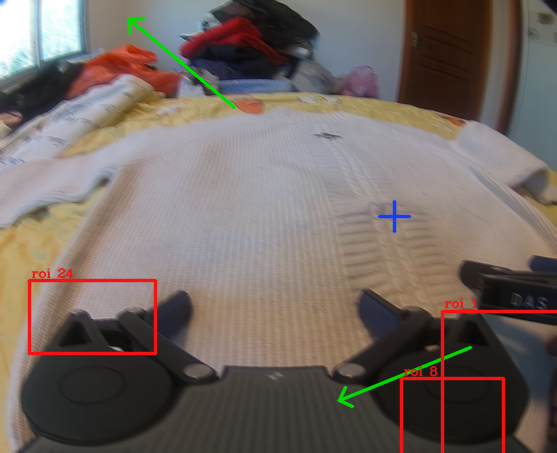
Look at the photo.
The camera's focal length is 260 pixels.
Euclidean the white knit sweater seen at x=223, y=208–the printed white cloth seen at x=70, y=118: 0.430 m
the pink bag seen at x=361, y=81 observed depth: 1.665 m
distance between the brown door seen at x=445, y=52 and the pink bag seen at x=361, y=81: 0.963 m
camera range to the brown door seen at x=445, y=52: 1.503 m
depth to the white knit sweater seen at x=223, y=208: 0.205 m
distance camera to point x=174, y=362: 0.062 m
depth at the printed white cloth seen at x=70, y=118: 0.349 m
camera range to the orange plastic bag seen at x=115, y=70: 0.639 m
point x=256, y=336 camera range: 0.125 m
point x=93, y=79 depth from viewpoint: 0.610 m
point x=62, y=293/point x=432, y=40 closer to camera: point x=62, y=293
